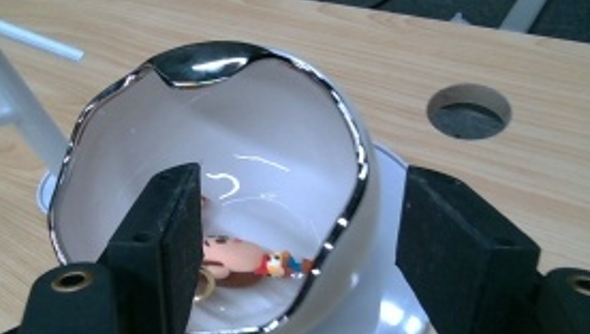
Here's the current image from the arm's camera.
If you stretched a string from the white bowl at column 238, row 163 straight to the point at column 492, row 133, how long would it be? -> The direct distance between the white bowl at column 238, row 163 and the point at column 492, row 133 works out to 6.5 in.
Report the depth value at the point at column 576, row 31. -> From the look of it, the point at column 576, row 31 is 50.2 in from the camera.
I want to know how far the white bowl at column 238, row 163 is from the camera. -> The white bowl at column 238, row 163 sits 9.5 in from the camera.
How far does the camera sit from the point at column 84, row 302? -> The point at column 84, row 302 has a depth from the camera of 2.4 in.
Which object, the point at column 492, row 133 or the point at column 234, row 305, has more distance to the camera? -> In terms of distance to the camera, between the point at column 492, row 133 and the point at column 234, row 305 the larger belongs to the point at column 492, row 133.
